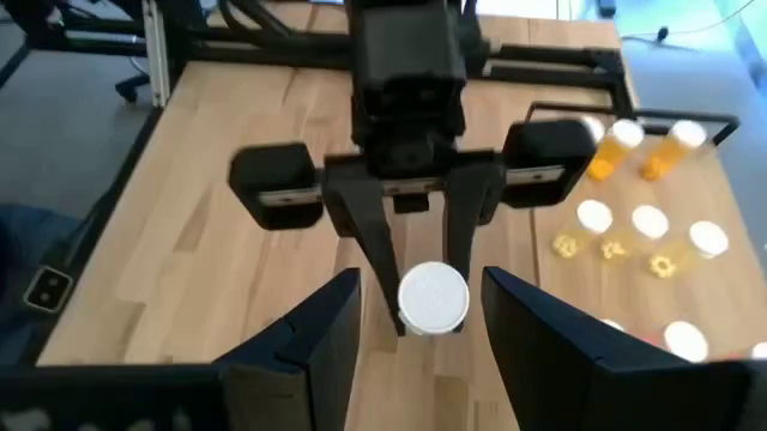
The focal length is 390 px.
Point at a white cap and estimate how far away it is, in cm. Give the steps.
Pixel: (433, 297)
Opposite edges: (398, 298), (469, 298)
Size in pixels = 469 − 398 = 71 px
Physical size ≈ 2.6 cm
Distance = focal length × physical size ÷ size in pixels = 390 × 2.6 ÷ 71 = 14.3 cm
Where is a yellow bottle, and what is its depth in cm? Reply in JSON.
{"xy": [686, 138], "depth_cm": 33.4}
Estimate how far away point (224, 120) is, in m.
0.606
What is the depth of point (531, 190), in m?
0.225
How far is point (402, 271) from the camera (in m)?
0.492
